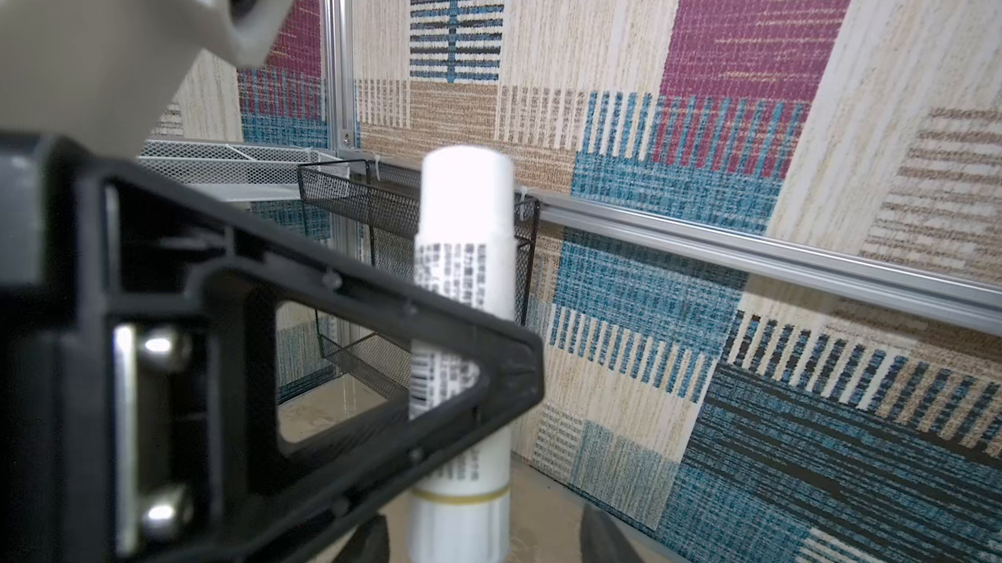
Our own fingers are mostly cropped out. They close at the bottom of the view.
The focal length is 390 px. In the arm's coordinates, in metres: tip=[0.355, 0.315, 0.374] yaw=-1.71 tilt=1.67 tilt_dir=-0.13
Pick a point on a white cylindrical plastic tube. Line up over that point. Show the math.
White cylindrical plastic tube: pixel (459, 535)
Going straight down, the gripper lands at: (481, 539)
Error right in the image ≈ -0.006 m
Error up in the image ≈ -0.007 m
Image right, in the arm's axes = (cos(yaw), sin(yaw)) = (cos(-1.71), sin(-1.71)) = (-0.139, -0.990)
Image up, in the arm's axes = (-sin(yaw), cos(yaw)) = (0.990, -0.139)
Move = error right × image right + error up × image up = -0.006 × (-0.139, -0.990) + (-0.007) × (0.990, -0.139) = (-0.006, 0.007) m
Target = tip + move = (0.355, 0.315) + (-0.006, 0.007) = (0.349, 0.322) m
Length of the move = √((-0.006)² + 0.007²) = 0.009 m
Already lined up (within 0.02 m)? 0.009 < 0.02, so yes
